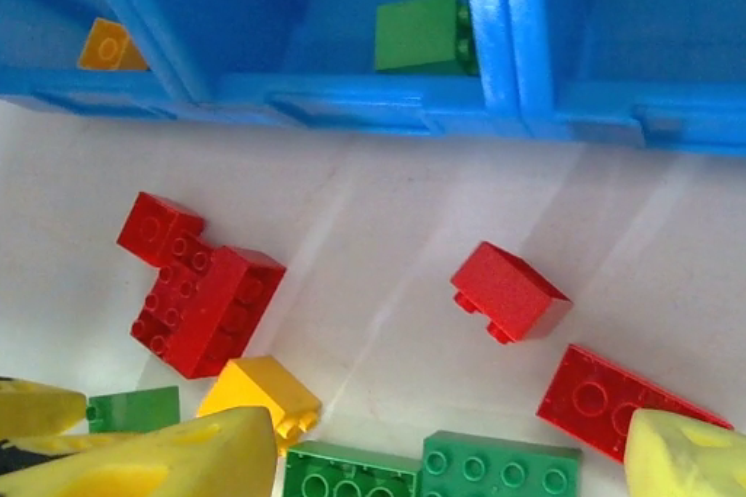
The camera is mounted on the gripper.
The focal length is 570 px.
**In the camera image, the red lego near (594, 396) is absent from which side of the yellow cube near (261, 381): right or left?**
Left

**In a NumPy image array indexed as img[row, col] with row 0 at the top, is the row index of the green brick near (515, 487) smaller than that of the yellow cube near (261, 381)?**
No

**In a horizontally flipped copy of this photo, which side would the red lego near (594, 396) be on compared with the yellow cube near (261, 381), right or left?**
Left

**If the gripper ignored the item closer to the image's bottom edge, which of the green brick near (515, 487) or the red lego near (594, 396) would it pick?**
The red lego

